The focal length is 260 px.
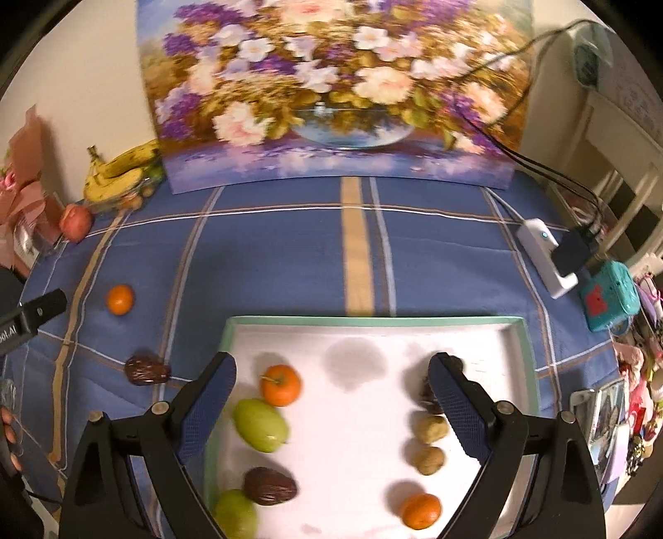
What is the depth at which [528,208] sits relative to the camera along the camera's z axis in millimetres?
331

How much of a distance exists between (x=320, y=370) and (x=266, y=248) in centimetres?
15.1

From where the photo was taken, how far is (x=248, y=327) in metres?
0.23

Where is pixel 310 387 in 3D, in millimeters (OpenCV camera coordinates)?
(-17, 89, 209)

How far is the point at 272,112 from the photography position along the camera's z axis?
11.08 inches

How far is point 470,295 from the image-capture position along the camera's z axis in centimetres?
24.7

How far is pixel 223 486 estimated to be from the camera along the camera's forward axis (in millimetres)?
156

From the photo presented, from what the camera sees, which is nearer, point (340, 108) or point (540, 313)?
point (540, 313)

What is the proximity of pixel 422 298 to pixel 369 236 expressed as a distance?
95mm

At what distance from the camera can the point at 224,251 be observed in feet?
0.94

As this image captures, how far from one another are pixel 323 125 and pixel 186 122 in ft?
0.68

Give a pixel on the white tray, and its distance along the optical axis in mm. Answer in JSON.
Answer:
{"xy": [373, 320], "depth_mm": 214}

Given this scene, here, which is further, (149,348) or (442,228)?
(442,228)

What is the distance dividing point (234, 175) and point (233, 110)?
4.17 inches

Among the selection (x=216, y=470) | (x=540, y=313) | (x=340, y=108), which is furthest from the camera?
(x=340, y=108)

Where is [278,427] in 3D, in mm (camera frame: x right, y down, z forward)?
(-39, 106, 164)

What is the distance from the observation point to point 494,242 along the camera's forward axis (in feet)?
0.94

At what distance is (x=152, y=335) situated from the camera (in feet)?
0.77
